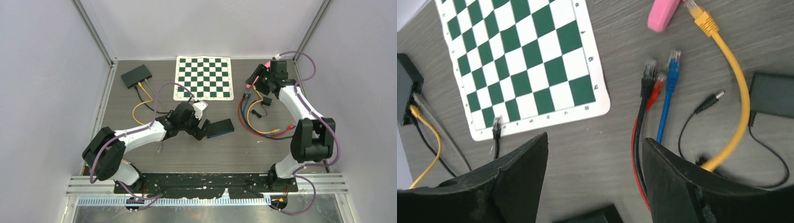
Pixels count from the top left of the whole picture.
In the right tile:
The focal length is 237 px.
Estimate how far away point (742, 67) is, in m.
0.224
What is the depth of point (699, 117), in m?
0.252
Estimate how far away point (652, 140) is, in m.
0.135
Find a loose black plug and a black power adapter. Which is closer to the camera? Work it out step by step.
Loose black plug: at (496, 125), depth ≈ 42.0 cm
Black power adapter: at (787, 96), depth ≈ 19.0 cm
Depths: 19.0 < 42.0
Answer: black power adapter
